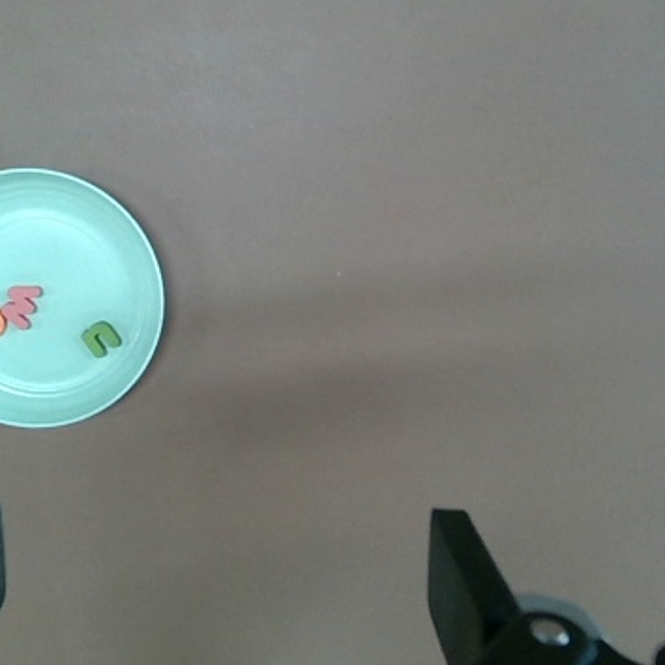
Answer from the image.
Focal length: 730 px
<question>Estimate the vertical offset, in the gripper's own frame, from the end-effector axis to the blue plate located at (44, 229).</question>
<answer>3.7 cm up</answer>
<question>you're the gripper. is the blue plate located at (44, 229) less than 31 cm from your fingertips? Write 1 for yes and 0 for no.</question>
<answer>0</answer>
